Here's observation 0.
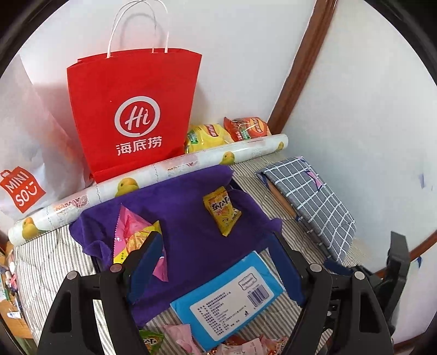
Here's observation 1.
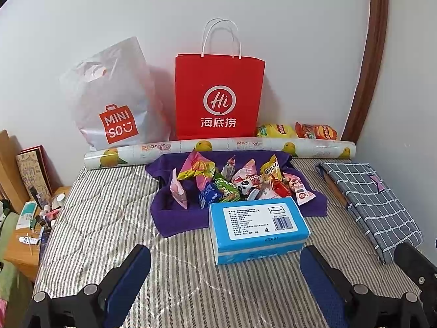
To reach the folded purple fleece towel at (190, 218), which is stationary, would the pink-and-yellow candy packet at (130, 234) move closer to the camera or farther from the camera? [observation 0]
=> farther
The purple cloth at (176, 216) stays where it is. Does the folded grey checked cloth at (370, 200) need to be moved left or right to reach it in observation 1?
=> left
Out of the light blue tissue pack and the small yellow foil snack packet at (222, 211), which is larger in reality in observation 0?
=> light blue tissue pack
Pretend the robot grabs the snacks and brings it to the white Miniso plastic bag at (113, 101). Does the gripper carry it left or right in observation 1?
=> left
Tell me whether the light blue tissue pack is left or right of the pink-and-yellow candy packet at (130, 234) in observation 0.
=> right
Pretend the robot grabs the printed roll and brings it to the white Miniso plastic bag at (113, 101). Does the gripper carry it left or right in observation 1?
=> left
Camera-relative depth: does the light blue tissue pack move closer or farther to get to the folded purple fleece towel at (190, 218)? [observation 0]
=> farther
